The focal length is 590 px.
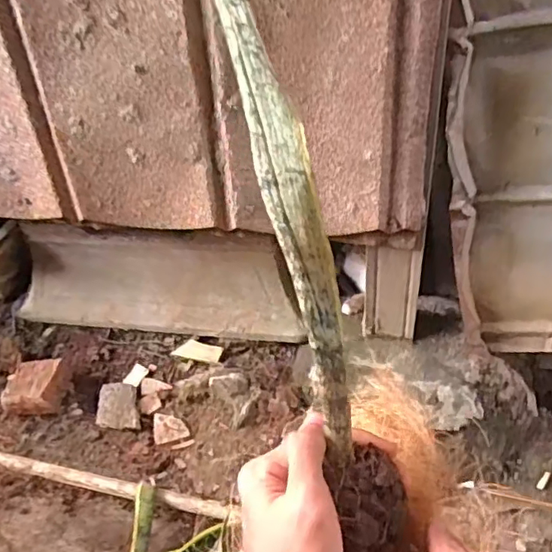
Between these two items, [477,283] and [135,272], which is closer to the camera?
[477,283]

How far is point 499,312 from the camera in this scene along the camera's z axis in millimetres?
847

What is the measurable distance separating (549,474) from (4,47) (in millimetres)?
883

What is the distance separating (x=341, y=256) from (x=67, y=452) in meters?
0.527

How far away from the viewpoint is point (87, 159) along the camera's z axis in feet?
2.384

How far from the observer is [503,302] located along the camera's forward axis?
2.754 ft

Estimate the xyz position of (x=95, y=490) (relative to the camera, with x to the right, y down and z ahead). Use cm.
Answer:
(-25.8, 31.1, 85.4)

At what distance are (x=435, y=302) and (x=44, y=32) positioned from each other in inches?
25.28

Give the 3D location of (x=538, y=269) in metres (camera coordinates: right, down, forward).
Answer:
(0.365, -0.009, 0.796)

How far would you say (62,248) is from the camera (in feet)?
3.449

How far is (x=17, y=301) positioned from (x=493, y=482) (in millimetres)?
873

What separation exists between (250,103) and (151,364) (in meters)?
0.787

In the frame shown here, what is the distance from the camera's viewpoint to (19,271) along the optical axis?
43.35 inches

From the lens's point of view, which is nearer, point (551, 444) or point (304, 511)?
point (304, 511)

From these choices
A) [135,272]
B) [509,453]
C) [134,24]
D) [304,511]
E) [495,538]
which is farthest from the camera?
[135,272]

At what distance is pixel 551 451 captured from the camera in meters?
0.866

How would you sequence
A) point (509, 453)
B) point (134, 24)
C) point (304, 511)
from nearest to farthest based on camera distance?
point (304, 511), point (134, 24), point (509, 453)

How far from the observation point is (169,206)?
755 mm

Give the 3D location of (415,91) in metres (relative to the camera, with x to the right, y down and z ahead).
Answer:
(0.147, -0.192, 0.619)

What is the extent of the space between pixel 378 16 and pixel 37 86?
0.380 meters

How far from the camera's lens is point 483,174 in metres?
0.749

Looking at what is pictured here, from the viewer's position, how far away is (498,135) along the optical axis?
0.721 m
